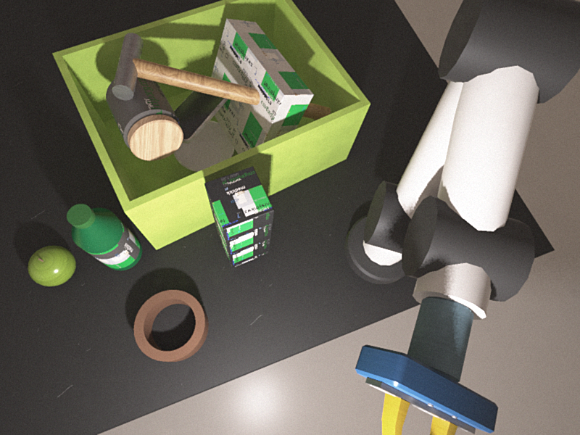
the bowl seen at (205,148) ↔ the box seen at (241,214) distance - 29.5 cm
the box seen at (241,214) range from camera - 47.2 cm
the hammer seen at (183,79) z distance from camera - 54.2 cm
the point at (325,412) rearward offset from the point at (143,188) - 44.5 cm
